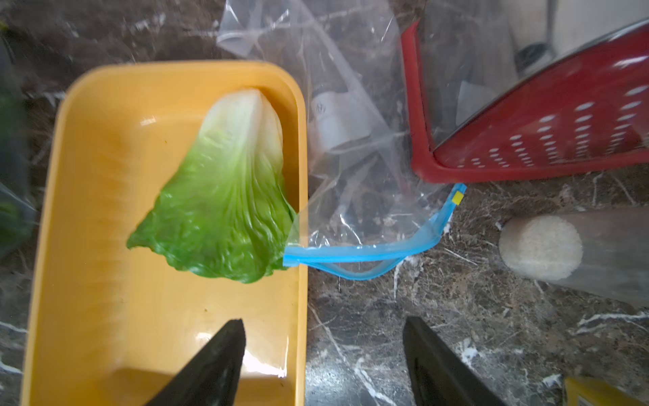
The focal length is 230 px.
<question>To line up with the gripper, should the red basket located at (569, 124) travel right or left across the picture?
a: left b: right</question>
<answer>a</answer>
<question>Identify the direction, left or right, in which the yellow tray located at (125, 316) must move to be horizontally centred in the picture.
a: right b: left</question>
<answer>a</answer>
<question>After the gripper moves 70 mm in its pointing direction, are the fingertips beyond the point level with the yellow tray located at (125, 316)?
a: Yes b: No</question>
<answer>b</answer>
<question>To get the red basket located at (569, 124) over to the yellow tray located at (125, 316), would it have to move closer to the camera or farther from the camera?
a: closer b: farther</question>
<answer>b</answer>
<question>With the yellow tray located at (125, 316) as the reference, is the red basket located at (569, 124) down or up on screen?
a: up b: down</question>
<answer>a</answer>
